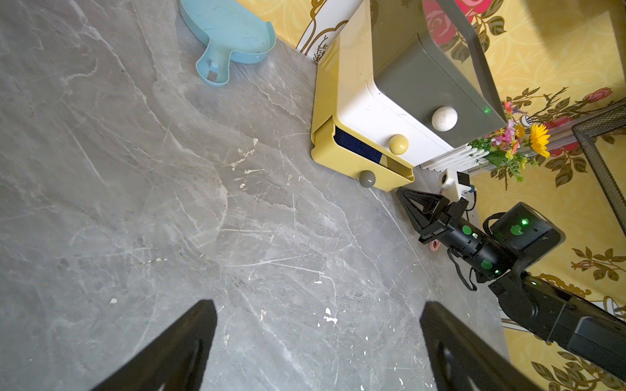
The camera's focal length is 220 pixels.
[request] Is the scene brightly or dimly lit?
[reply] Brightly lit
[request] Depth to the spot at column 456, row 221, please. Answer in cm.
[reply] 34.9cm
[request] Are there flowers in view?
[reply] Yes
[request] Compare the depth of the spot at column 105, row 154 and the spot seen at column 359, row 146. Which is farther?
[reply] the spot seen at column 359, row 146
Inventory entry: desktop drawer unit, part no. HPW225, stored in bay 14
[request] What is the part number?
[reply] HPW225
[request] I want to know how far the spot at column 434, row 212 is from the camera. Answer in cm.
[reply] 38.1cm
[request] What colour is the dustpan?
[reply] The dustpan is light blue.
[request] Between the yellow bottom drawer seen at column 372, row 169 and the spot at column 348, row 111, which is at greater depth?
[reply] the yellow bottom drawer seen at column 372, row 169
